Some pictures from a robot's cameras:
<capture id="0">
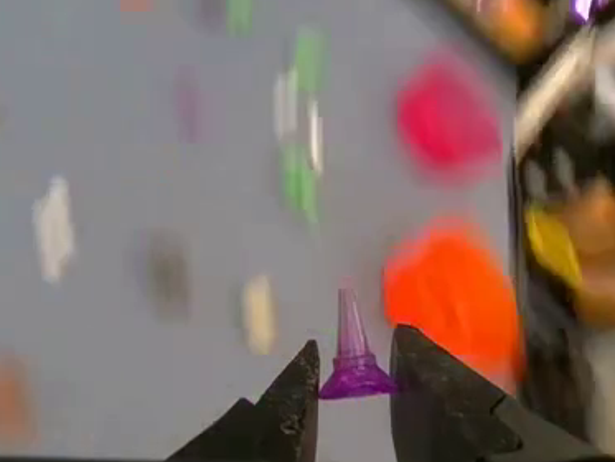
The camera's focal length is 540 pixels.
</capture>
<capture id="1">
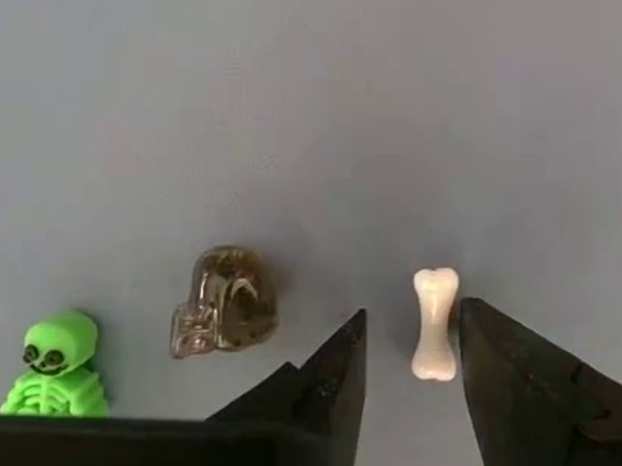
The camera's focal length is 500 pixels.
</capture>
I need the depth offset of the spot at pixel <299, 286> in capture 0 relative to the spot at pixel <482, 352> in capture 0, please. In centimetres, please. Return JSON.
{"value_cm": -5.8}
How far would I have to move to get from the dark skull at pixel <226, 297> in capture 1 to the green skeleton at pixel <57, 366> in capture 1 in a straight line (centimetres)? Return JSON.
{"value_cm": 3.9}
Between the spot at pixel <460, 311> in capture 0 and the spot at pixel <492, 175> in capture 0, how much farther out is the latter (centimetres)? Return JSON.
{"value_cm": 18.6}
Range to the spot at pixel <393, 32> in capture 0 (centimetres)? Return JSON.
{"value_cm": 59.2}
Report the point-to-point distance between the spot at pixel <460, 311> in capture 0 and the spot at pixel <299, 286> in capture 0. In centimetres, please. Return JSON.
{"value_cm": 14.7}
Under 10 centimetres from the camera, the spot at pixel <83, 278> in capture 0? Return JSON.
{"value": false}
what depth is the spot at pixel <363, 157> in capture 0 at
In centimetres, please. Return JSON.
{"value_cm": 46.5}
